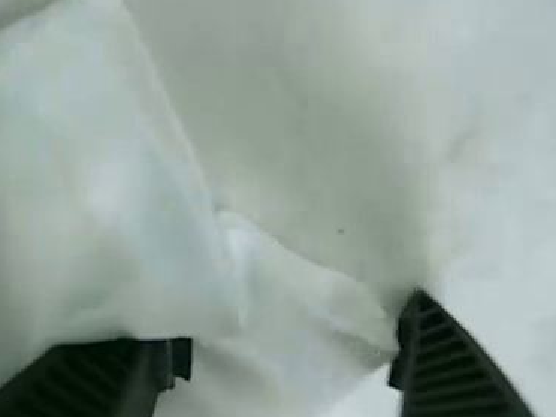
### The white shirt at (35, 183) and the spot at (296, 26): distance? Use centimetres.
Approximately 4.6 centimetres.

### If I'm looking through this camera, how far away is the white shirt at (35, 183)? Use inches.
It's about 4.0 inches away.

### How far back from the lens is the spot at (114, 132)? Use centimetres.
Around 9.8 centimetres.

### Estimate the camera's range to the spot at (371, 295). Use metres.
It's 0.116 metres away.

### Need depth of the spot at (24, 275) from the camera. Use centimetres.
I'd estimate 10.8 centimetres.

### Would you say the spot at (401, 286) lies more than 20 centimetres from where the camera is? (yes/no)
No

